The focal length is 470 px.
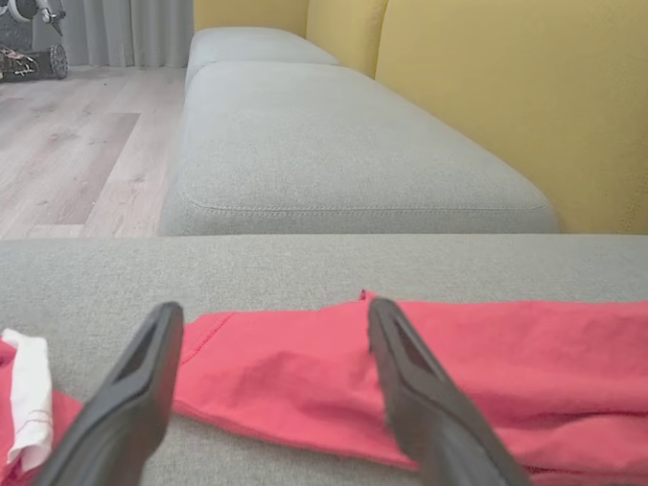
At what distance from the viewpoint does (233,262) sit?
390 mm

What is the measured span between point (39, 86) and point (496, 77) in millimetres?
2646

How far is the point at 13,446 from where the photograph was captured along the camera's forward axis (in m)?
0.169

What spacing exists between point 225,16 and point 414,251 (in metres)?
2.593

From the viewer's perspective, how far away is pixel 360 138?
2.508ft

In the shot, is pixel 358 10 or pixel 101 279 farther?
pixel 358 10

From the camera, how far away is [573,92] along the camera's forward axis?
29.06 inches

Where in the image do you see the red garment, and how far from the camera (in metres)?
(501, 379), 0.257 metres

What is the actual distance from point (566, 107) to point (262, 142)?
1.505 feet

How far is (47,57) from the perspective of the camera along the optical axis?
2760 mm

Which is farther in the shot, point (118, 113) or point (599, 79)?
point (118, 113)

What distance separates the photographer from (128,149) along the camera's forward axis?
1.763m

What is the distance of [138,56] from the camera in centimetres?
336.1

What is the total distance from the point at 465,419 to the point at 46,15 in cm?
347.9

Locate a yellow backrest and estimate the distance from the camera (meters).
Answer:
[617,73], 0.665 meters

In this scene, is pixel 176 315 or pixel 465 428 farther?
pixel 176 315

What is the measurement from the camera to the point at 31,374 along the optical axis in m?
0.201

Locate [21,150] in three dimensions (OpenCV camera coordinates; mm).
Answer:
(-1116, -345, 1635)

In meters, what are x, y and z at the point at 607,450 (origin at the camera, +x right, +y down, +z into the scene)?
(0.129, 0.095, 0.218)
